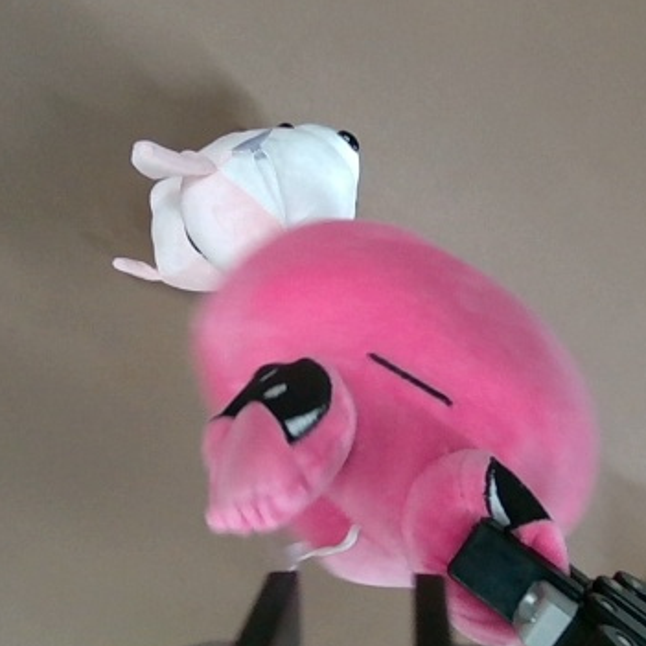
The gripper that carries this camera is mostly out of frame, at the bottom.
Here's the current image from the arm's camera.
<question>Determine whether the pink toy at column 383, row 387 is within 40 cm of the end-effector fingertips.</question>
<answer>yep</answer>
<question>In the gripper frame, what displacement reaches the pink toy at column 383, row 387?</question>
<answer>0.3 cm to the right, 4.1 cm up and 16.5 cm forward</answer>
